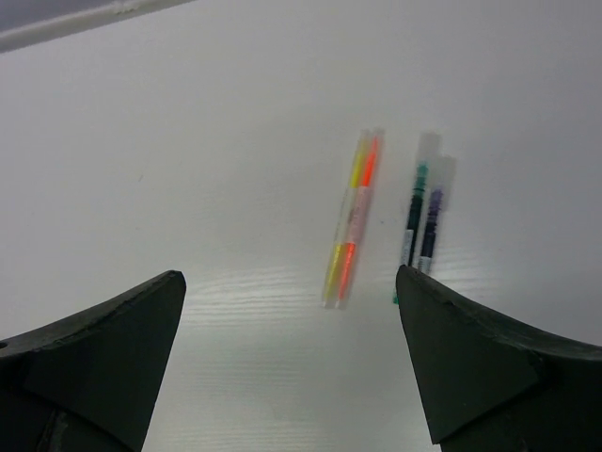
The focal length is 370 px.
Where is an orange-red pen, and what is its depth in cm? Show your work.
Location: (364, 190)
Opposite edges: (339, 307), (377, 131)
Size in the image = √((377 − 339)² + (307 − 131)²) = 180 px
Actual size ≈ 15.1 cm
Depth = focal length × actual size / size in the image = 370 × 15.1 / 180 = 31.0 cm
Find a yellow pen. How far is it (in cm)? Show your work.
Location: (333, 273)
Opposite edges: (327, 307), (365, 129)
Size in the image = √((365 − 327)² + (307 − 129)²) = 182 px
Actual size ≈ 15.3 cm
Depth = focal length × actual size / size in the image = 370 × 15.3 / 182 = 31.1 cm
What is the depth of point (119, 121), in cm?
39.2
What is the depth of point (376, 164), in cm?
31.1
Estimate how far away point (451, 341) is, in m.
0.098
